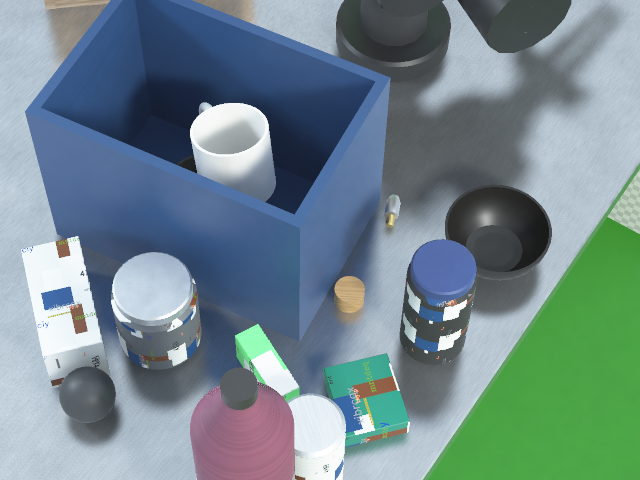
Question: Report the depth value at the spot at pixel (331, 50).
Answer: Depth: 173 cm.

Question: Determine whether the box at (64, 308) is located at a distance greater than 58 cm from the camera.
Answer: yes

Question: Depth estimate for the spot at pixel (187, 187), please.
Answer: The depth is 136 cm.

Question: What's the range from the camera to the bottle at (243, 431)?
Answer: Approximately 116 cm.

